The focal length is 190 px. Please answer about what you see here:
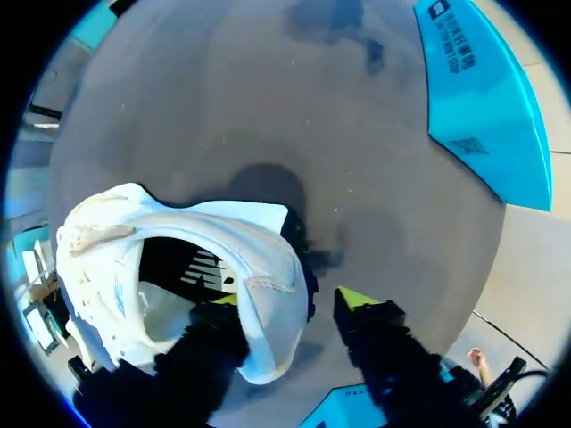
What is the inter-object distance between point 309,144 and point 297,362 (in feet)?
0.852

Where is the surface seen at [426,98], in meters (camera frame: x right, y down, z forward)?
(0.165, -0.155, 0.161)

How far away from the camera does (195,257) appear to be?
0.120 m

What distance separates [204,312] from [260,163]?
4.82 inches

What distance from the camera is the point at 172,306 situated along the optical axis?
0.110 meters

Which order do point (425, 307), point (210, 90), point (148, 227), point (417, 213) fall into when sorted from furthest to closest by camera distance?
point (425, 307) → point (417, 213) → point (210, 90) → point (148, 227)

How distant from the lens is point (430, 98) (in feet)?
0.510

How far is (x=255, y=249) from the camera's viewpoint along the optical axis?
82 millimetres

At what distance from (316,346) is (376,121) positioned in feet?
0.868

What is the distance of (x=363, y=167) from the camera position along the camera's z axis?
165mm

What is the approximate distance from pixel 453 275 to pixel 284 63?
36.4 cm

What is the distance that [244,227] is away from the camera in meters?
0.097

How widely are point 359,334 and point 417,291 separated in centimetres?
19.2

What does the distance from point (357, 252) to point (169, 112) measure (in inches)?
9.28

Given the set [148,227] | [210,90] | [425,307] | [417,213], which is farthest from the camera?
[425,307]

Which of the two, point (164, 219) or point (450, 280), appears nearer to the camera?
point (164, 219)

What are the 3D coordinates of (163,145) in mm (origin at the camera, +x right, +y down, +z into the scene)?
(-129, -70, 136)

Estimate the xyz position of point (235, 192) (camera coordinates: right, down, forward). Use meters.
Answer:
(-0.054, -0.023, 0.154)

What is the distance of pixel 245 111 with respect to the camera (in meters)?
0.143

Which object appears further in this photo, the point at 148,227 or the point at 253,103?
the point at 253,103

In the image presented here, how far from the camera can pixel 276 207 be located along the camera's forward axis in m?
0.146

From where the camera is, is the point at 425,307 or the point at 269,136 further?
the point at 425,307

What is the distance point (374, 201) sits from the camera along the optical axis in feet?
0.564
